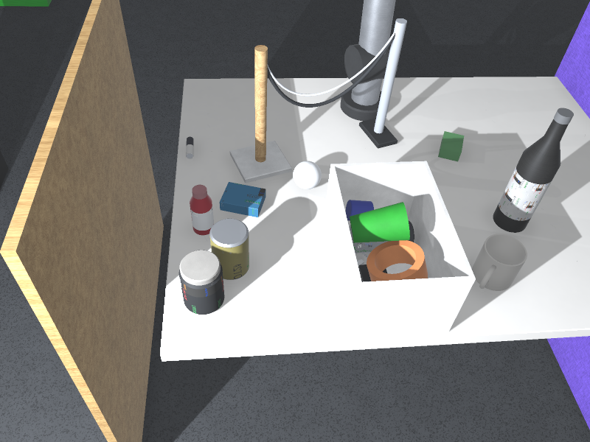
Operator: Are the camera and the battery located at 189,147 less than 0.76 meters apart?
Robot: No.
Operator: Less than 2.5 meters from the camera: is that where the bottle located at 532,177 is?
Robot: Yes.
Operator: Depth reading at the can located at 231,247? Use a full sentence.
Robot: The z-distance from the camera to the can located at 231,247 is 1.0 meters.
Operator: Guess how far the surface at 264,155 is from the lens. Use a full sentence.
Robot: As far as I can tell, the surface at 264,155 is 1.3 meters from the camera.
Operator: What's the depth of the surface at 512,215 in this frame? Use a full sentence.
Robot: From the viewpoint of this photo, the surface at 512,215 is 1.2 meters away.
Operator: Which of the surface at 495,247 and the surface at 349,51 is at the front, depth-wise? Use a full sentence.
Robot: Between the surface at 495,247 and the surface at 349,51, the one that comes first in depth is the surface at 495,247.
